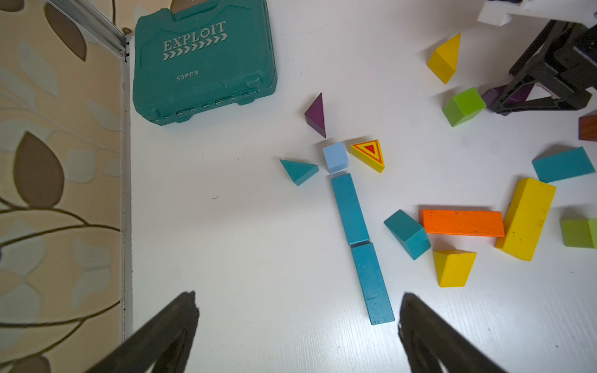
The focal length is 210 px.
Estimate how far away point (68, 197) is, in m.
0.344
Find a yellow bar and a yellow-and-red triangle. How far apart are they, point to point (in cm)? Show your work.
Yellow bar: at (533, 195), depth ≈ 25.0 cm
Yellow-and-red triangle: at (370, 148), depth ≈ 28.4 cm
Offset in the image plane ≈ 19.3 cm
Depth offset = 28.4 − 25.0 = 3.4 cm
Total distance = √(offset in the image plane² + depth offset²) = √(19.3² + 3.4²) = 19.6 cm
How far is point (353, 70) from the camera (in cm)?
34.1
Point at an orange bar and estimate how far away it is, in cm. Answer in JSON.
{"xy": [442, 222], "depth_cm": 26.3}
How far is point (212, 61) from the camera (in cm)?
33.2
